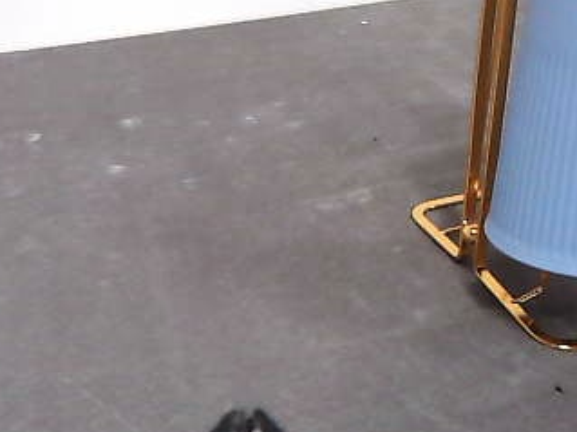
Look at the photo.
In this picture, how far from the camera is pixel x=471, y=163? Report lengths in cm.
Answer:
36.1cm
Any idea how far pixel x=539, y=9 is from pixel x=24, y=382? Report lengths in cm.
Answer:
23.5cm
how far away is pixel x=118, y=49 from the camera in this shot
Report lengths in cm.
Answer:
68.3cm
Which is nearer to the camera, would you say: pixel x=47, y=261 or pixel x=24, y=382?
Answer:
pixel x=24, y=382
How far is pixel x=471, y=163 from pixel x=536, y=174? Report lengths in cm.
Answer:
6.7cm
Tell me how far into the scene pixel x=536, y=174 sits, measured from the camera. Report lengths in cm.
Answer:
29.6cm
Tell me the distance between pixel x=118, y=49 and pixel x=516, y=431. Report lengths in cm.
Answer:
49.9cm
